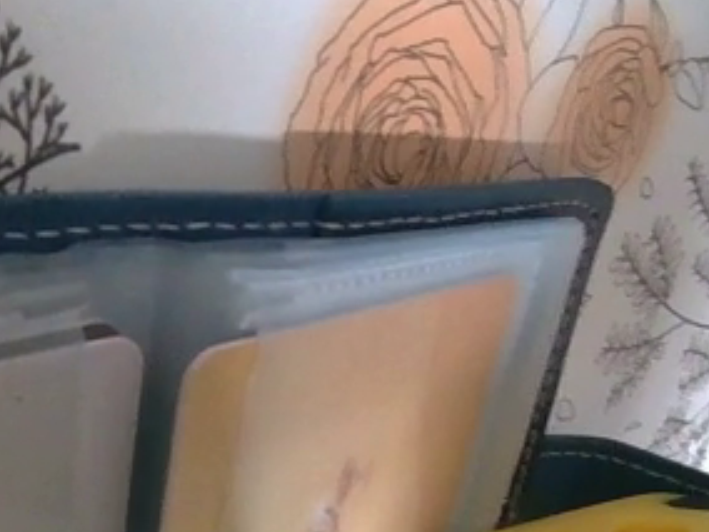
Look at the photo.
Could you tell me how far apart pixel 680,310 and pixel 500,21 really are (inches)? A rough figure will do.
The 3D distance between pixel 680,310 and pixel 500,21 comes to 3 in.
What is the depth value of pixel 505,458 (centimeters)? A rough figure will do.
From the lens, pixel 505,458 is about 14 cm away.
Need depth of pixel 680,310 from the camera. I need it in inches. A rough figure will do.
Pixel 680,310 lies at roughly 7 in from the camera.
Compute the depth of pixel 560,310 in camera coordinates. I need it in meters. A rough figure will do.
In this image, the depth of pixel 560,310 is roughly 0.13 m.
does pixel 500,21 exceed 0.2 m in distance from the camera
no
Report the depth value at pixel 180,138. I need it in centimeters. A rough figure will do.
From the viewpoint of this photo, pixel 180,138 is 9 cm away.
